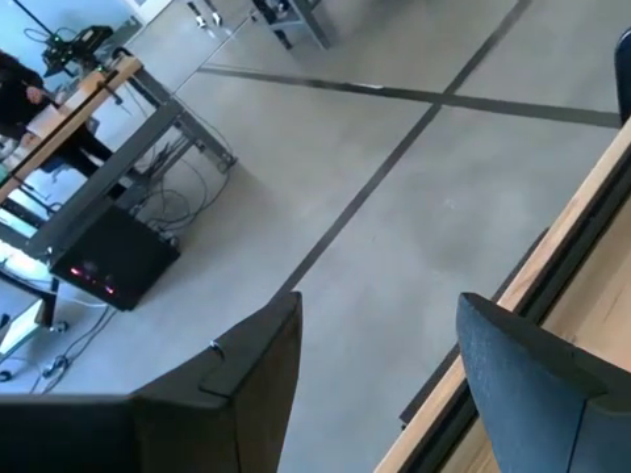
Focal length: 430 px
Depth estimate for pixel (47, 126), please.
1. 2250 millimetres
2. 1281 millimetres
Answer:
1
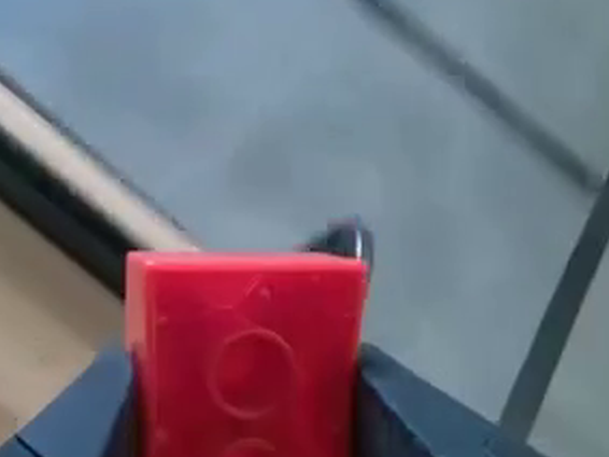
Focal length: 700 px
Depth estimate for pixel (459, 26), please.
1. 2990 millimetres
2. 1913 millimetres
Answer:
2
